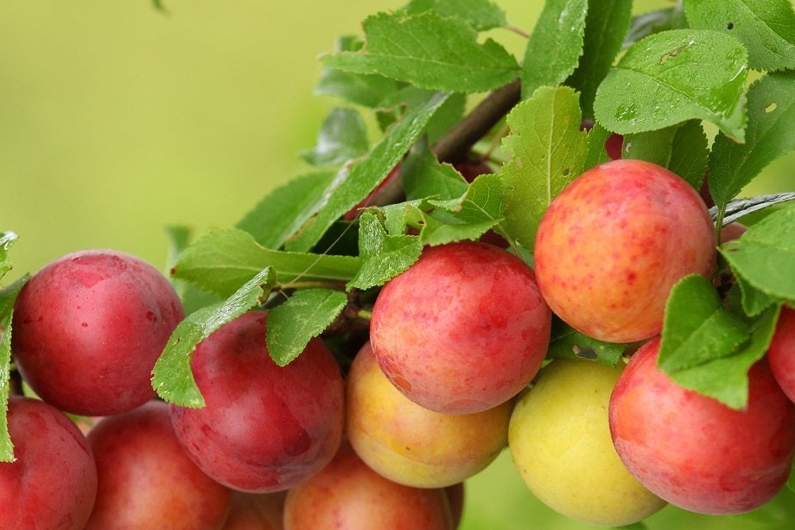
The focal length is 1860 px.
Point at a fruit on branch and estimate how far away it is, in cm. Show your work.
Location: (703, 437)
Edges: (611, 407), (790, 469)
Size in pixels = √((790 − 611)² + (469 − 407)²) = 189 px
True size ≈ 3.2 cm
Distance = focal length × true size ÷ size in pixels = 1860 × 3.2 ÷ 189 = 31.5 cm
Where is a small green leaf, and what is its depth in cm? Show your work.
Location: (676, 83)
Edges: (595, 98), (747, 69)
Size in pixels = √((747 − 595)² + (98 − 69)²) = 155 px
True size ≈ 2.7 cm
Distance = focal length × true size ÷ size in pixels = 1860 × 2.7 ÷ 155 = 32.4 cm
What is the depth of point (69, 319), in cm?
35.2
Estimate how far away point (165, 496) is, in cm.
36.7
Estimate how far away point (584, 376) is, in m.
0.35
